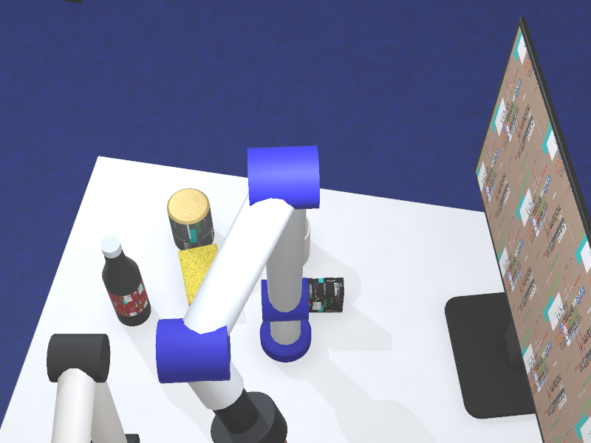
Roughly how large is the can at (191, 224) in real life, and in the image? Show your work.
Actual span ≈ 10.5 cm
Endpoints: (184, 189), (196, 246)
Span in pixels = √((196 − 184)² + (246 − 189)²) = 58 px
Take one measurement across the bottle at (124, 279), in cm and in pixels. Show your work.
Actual span ≈ 5.8 cm
Endpoints: (105, 286), (140, 274)
Span in pixels = √((140 − 105)² + (286 − 274)²) = 37 px
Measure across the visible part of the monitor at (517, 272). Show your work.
Actual span ≈ 62.3 cm
Endpoints: (517, 23), (517, 415)
Span in pixels = 415 − 23 = 392 px
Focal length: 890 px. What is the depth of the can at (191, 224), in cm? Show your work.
Depth = focal length × actual span ÷ span in pixels = 890 × 10.5 ÷ 58 = 161.1 cm
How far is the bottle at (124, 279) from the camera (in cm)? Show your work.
Depth = focal length × actual span ÷ span in pixels = 890 × 5.8 ÷ 37 = 139.5 cm
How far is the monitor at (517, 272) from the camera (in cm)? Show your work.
Depth = focal length × actual span ÷ span in pixels = 890 × 62.3 ÷ 392 = 141.4 cm
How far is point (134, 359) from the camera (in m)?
1.501
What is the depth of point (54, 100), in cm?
283.8
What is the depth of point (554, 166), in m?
1.166
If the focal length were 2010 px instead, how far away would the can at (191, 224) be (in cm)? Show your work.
Depth = focal length × actual span ÷ span in pixels = 2010 × 10.5 ÷ 58 = 363.9 cm
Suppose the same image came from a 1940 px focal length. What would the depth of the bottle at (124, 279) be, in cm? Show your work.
Depth = focal length × actual span ÷ span in pixels = 1940 × 5.8 ÷ 37 = 304.1 cm
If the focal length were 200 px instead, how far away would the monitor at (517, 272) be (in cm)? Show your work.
Depth = focal length × actual span ÷ span in pixels = 200 × 62.3 ÷ 392 = 31.8 cm
